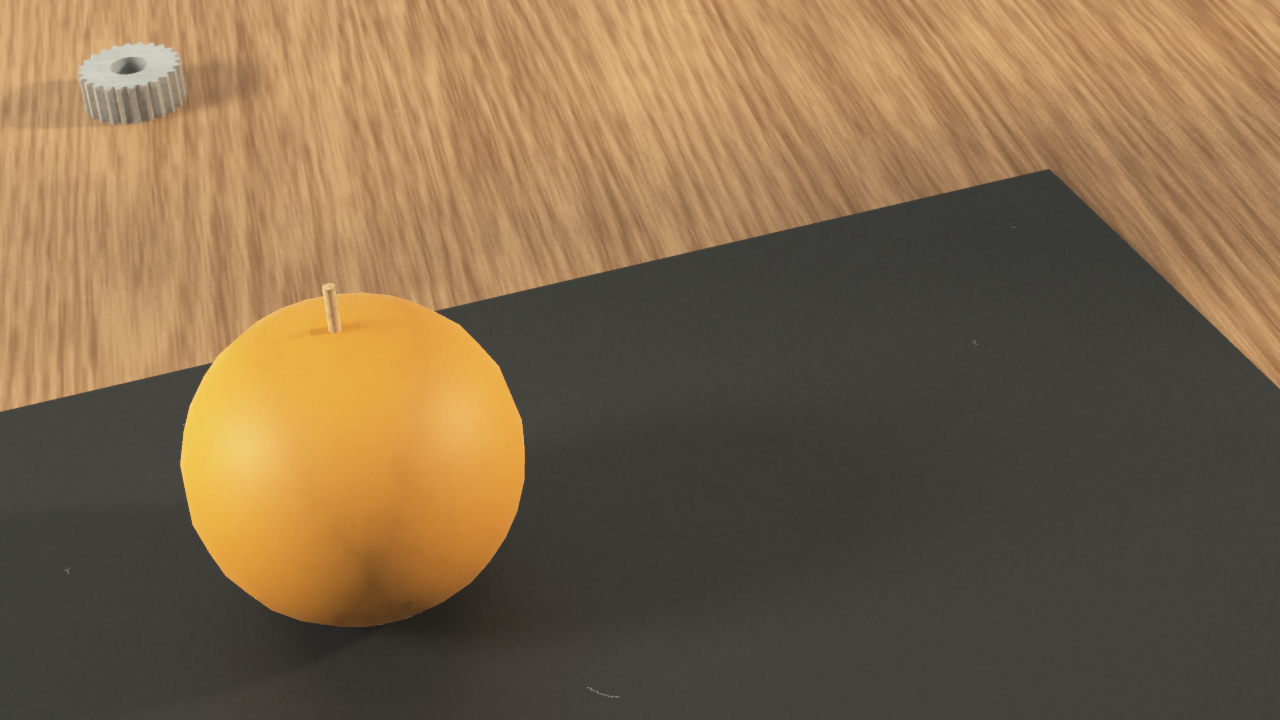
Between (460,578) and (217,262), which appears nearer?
(460,578)

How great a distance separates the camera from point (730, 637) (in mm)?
444

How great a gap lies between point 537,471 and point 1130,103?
0.230m

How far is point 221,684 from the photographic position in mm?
439

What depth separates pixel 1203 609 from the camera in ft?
1.458

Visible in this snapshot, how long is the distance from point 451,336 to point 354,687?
73mm

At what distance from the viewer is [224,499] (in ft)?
1.377

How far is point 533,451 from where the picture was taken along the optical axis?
0.498 metres

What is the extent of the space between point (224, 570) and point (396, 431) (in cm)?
5.1

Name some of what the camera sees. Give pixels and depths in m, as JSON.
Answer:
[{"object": "gear", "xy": [132, 83], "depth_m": 0.633}]

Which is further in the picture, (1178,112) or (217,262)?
(1178,112)

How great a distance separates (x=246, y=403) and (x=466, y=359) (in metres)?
0.044

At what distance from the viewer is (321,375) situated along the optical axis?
0.418 metres

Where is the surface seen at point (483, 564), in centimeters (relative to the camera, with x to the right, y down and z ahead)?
(-3.2, 4.1, 44.0)

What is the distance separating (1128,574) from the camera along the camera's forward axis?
0.454 m

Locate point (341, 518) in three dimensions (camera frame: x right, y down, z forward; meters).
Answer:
(-0.057, 0.030, 0.413)

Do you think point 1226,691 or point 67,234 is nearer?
point 1226,691

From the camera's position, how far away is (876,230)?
1.868 feet
